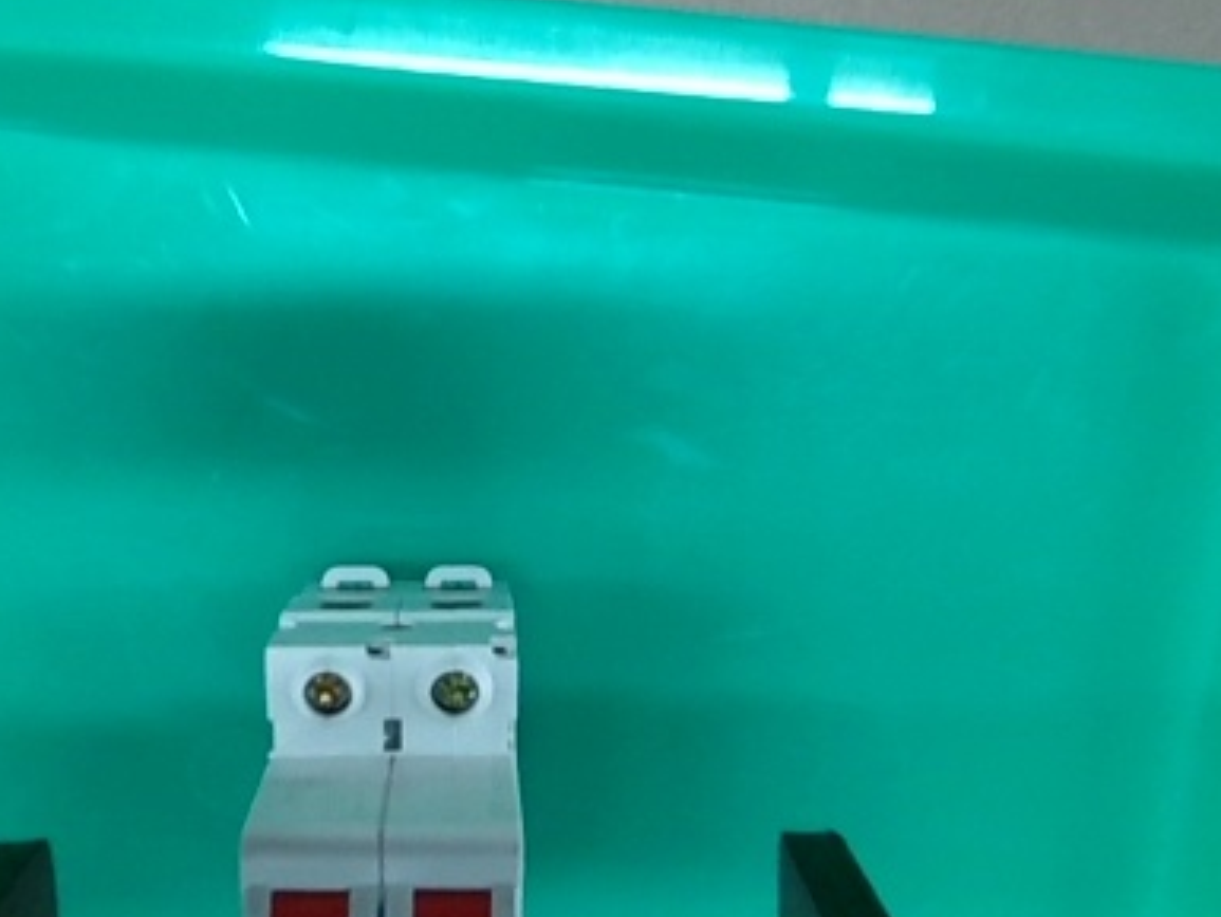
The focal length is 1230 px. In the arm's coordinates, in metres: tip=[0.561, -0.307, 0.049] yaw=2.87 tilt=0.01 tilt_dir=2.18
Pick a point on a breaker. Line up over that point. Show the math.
Breaker: at (388, 864)
Spot straight below the gripper: (418, 858)
Error right in the picture ≈ -0.003 m
Error up in the picture ≈ 0.004 m
Picture right, in the arm's axes = (cos(yaw), sin(yaw)) = (cos(2.87), sin(2.87)) = (-0.963, 0.268)
Picture up, in the arm's axes = (-sin(yaw), cos(yaw)) = (-0.268, -0.963)
Move = error right · picture right + error up · picture up = -0.003 · (-0.963, 0.268) + 0.004 · (-0.268, -0.963) = (0.002, -0.005) m
Goal = tip + move = (0.561, -0.307) + (0.002, -0.005) = (0.563, -0.312) m
Distance to move = √(0.002² + (-0.005)²) = 0.005 m
Lined up before moving (within 0.02 m)? 0.005 < 0.02, so yes
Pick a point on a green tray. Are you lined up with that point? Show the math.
Green tray: at (1130, 601)
Spot straight below the gripper: (418, 858)
Error right in the picture ≈ 0.124 m
Error up in the picture ≈ 0.017 m
Picture right, in the arm's axes = (cos(yaw), sin(yaw)) = (cos(2.87), sin(2.87)) = (-0.963, 0.268)
Picture up, in the arm's axes = (-sin(yaw), cos(yaw)) = (-0.268, -0.963)
Move = error right · picture right + error up · picture up = 0.124 · (-0.963, 0.268) + 0.017 · (-0.268, -0.963) = (-0.124, 0.017) m
Goal = tip + move = (0.561, -0.307) + (-0.124, 0.017) = (0.437, -0.290) m
Distance to move = √((-0.124)² + 0.017²) = 0.125 m
Lined up (within 0.02 m)? 0.125 ≥ 0.02, so no
